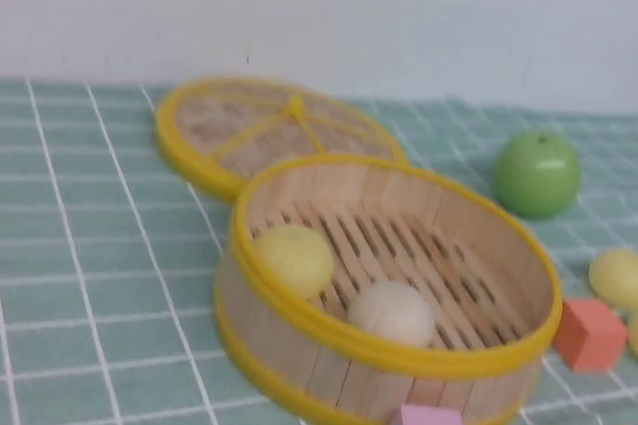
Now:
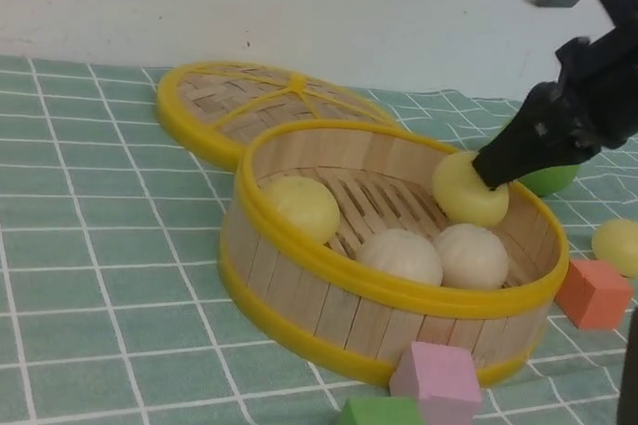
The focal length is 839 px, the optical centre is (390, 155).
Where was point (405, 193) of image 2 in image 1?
[402, 227]
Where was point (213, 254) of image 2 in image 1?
[208, 301]
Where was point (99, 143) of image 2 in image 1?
[96, 178]
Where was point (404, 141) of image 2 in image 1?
[402, 175]
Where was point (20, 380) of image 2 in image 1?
out of view
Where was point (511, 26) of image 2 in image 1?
[515, 36]
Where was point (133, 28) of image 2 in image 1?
[133, 48]
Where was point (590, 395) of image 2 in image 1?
out of view
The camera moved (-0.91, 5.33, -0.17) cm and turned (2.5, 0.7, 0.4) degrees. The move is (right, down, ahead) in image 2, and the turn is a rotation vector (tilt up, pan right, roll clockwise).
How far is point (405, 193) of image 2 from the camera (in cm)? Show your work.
Same point in image 1: (402, 227)
Lens distortion: small
Corrected for the turn = (402, 227) rotated by (-2.5, -0.7, -0.4) degrees = (392, 264)
Parallax in y = 264 - 193 = 71 px
Pixels from centre = 264 - 155 = 109 px
Depth = (focal length * move down - pixels from centre * move ahead) / parallax = (839 * 5.33 - 109 * (-0.17)) / 71 = (4471.87 - (-18.53)) / 71 = 4490.4 / 71 = 63.2 cm
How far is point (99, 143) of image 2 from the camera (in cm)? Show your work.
Same point in image 1: (96, 178)
Lens distortion: small
Corrected for the turn = (96, 178) rotated by (-2.5, -0.7, -0.4) degrees = (84, 217)
Parallax in y = 217 - 143 = 74 px
Pixels from centre = 217 - 155 = 62 px
Depth = (focal length * move down - pixels from centre * move ahead) / parallax = (839 * 5.33 - 62 * (-0.17)) / 74 = (4471.87 - (-10.54)) / 74 = 4482.41 / 74 = 60.6 cm
